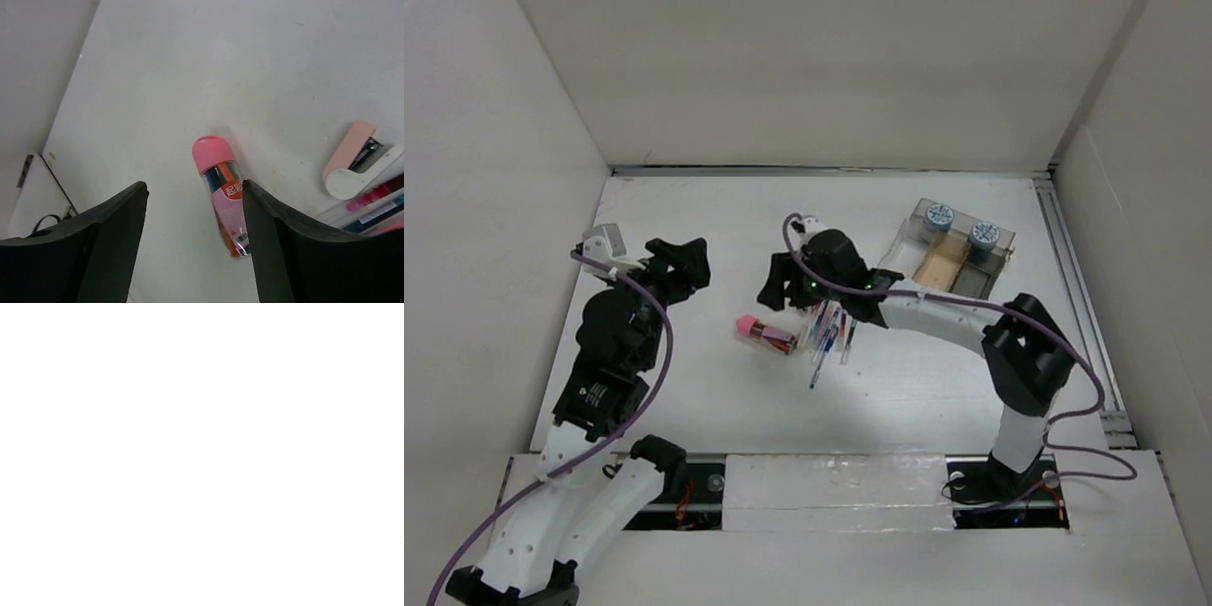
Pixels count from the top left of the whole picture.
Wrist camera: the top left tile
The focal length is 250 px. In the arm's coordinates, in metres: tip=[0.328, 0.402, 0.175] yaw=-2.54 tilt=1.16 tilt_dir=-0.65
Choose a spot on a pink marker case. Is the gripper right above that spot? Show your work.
Pink marker case: pixel (222, 205)
Going straight down, the gripper lands at: (275, 190)
Gap right in the image ≈ -0.040 m
Gap up in the image ≈ -0.015 m
Image right, in the arm's axes = (cos(yaw), sin(yaw)) = (cos(-2.54), sin(-2.54)) = (-0.824, -0.566)
Image up, in the arm's axes = (-sin(yaw), cos(yaw)) = (0.566, -0.824)
Move = gap right * image right + gap up * image up = -0.040 * (-0.824, -0.566) + (-0.015) * (0.566, -0.824) = (0.024, 0.035) m
Goal = tip + move = (0.328, 0.402) + (0.024, 0.035) = (0.352, 0.437) m
Length of the move = sqrt(0.024^2 + 0.035^2) = 0.042 m
Lined up (within 0.02 m)? 0.042 >= 0.02, so no
